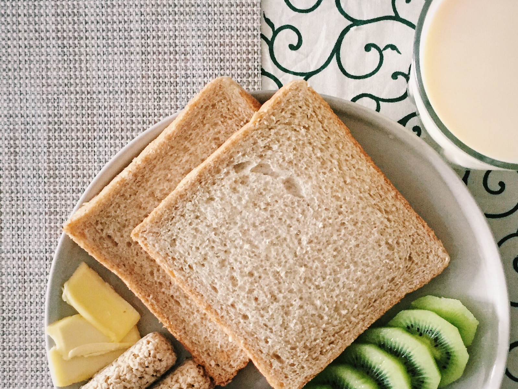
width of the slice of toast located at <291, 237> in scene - 4.5 inches
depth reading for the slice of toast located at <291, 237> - 15.5 inches
